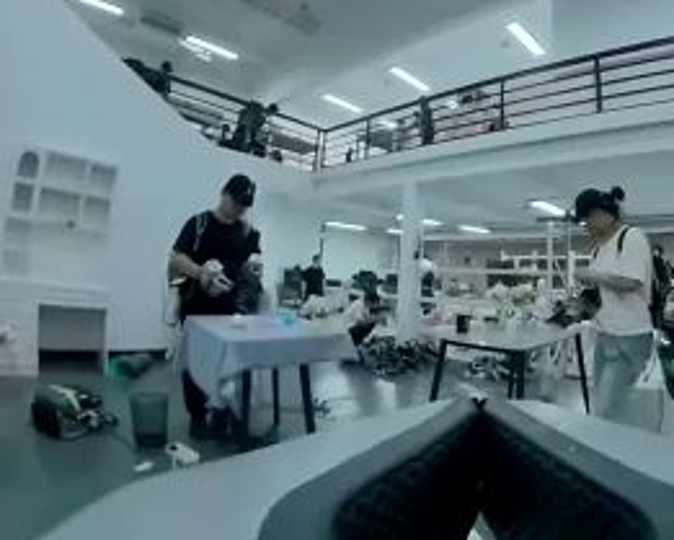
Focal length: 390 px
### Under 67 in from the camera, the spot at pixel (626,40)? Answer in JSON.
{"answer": false}

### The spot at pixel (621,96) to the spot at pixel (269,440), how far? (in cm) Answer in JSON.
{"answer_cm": 486.7}

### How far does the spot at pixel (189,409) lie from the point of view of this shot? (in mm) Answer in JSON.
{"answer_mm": 2964}

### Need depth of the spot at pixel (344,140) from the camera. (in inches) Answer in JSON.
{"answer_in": 324.3}

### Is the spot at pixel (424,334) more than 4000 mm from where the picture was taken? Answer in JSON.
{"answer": true}

